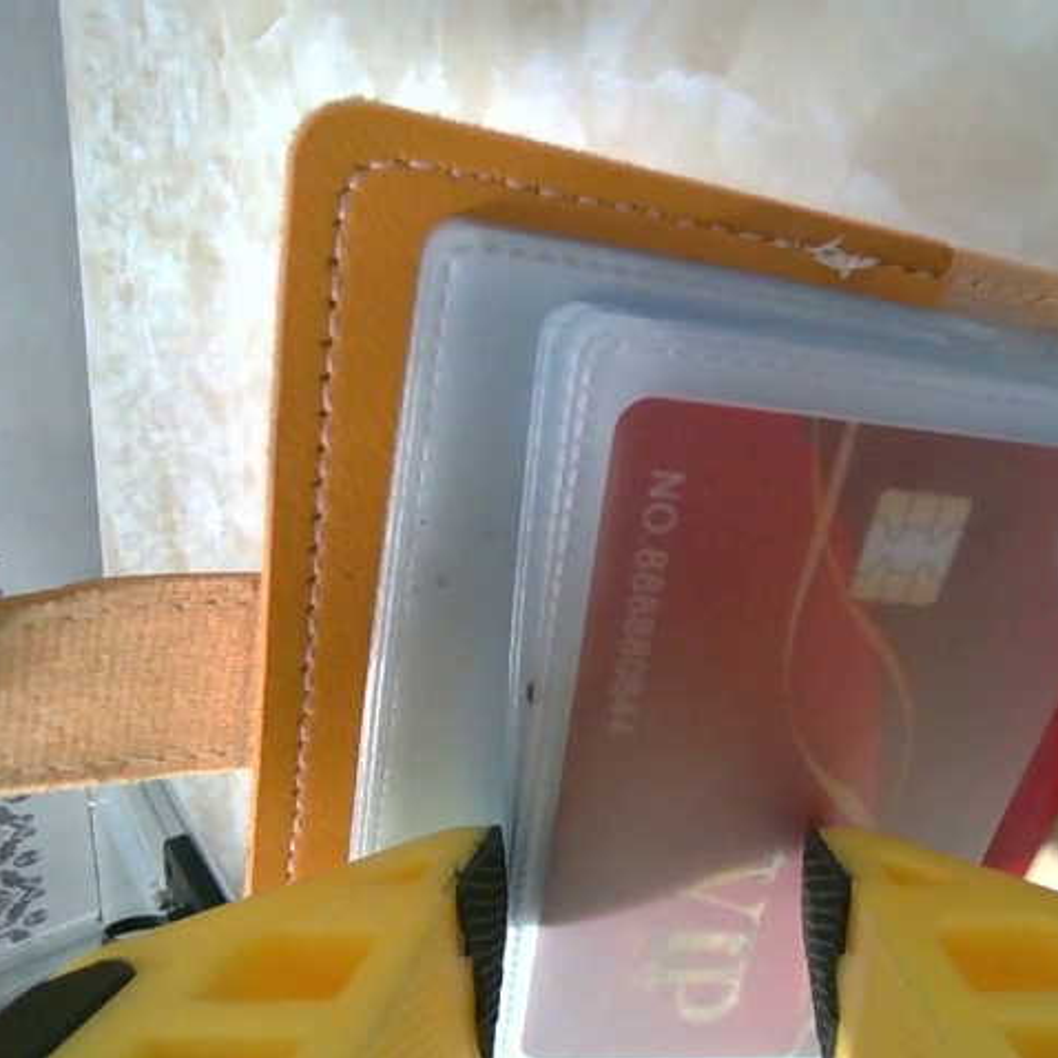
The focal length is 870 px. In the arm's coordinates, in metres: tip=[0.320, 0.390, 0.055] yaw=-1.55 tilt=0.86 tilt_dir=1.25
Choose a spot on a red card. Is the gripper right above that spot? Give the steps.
Red card: pixel (864, 625)
Where the gripper would land: (656, 869)
Gap right in the image ≈ 0.019 m
Gap up in the image ≈ 0.030 m
Image right, in the arm's axes = (cos(yaw), sin(yaw)) = (cos(-1.55), sin(-1.55)) = (0.021, -1.000)
Image up, in the arm's axes = (-sin(yaw), cos(yaw)) = (1.000, 0.021)
Move = gap right * image right + gap up * image up = 0.019 * (0.021, -1.000) + 0.030 * (1.000, 0.021) = (0.030, -0.018) m
New position = tip + move = (0.320, 0.390) + (0.030, -0.018) = (0.350, 0.372) m
Distance to move = sqrt(0.030^2 + (-0.018)^2) = 0.035 m
Lined up (within 0.02 m)? 0.035 >= 0.02, so no
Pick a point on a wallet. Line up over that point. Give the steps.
Wallet: pixel (364, 669)
Where the gripper would land: (656, 869)
Gap right in the image ≈ -0.010 m
Gap up in the image ≈ 0.026 m
Image right, in the arm's axes = (cos(yaw), sin(yaw)) = (cos(-1.55), sin(-1.55)) = (0.021, -1.000)
Image up, in the arm's axes = (-sin(yaw), cos(yaw)) = (1.000, 0.021)
Move = gap right * image right + gap up * image up = -0.010 * (0.021, -1.000) + 0.026 * (1.000, 0.021) = (0.026, 0.011) m
New position = tip + move = (0.320, 0.390) + (0.026, 0.011) = (0.346, 0.401) m
Distance to move = sqrt(0.026^2 + 0.011^2) = 0.028 m
Lined up before the move (within 0.02 m)? 0.028 >= 0.02, so no
